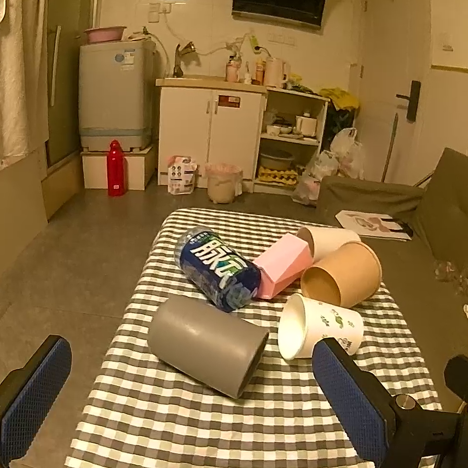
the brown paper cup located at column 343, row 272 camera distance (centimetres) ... 33
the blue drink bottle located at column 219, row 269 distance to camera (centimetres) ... 34
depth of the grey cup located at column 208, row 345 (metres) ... 0.24
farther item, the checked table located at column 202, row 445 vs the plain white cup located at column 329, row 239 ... plain white cup
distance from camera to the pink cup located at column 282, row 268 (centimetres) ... 37
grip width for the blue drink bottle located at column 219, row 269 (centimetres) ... 7
